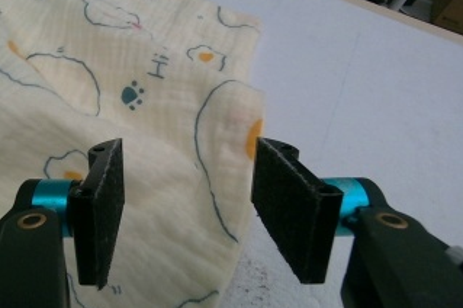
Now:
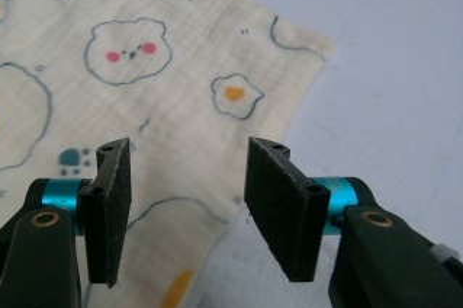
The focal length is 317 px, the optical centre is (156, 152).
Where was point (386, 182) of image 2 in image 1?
hidden
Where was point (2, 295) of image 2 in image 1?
on the gripper
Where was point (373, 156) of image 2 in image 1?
hidden
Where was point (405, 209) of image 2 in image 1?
hidden
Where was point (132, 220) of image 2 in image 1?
hidden
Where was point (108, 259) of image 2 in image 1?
on the gripper
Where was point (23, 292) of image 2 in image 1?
on the gripper
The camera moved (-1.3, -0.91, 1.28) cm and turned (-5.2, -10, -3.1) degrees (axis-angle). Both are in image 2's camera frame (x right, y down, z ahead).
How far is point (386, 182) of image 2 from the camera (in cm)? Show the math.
Same point in image 1: hidden, so can't triangulate
Depth by eye ≈ 13.7 cm
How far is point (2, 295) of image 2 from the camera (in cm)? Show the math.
Same point in image 1: it moves with the camera, so can't triangulate
Depth by eye ≈ 4.7 cm
